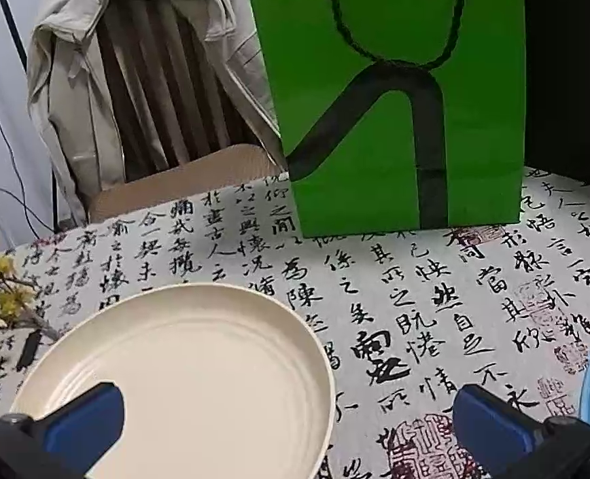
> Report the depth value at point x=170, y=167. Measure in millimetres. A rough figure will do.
Roughly 1120 millimeters.
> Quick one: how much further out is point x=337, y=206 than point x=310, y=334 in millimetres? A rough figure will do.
Roughly 102 millimeters.
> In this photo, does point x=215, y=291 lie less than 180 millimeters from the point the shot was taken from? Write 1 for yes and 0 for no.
0
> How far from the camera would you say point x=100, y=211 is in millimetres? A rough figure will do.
Roughly 988 millimeters.
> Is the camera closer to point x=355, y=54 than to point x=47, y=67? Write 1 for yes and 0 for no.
1
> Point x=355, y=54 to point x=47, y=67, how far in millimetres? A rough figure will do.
Roughly 853 millimeters.
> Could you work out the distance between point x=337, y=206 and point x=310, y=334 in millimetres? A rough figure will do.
Roughly 131 millimeters.
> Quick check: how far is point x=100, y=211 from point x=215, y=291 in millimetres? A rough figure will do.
Roughly 748 millimeters.
